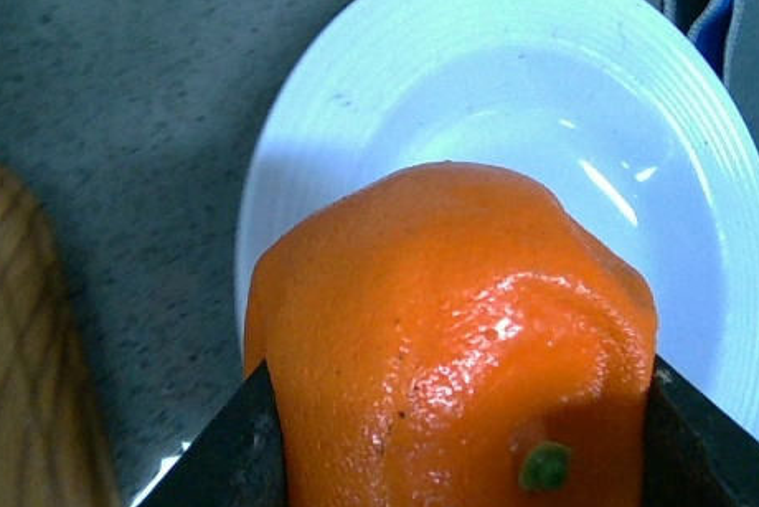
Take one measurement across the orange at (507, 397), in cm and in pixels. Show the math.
Real span ~ 4.9 cm
Edge pixels: (276, 397), (645, 397)
Span in pixels = 645 - 276 = 369 px
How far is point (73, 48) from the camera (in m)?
0.19
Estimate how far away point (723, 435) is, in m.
0.08
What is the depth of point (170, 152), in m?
0.20
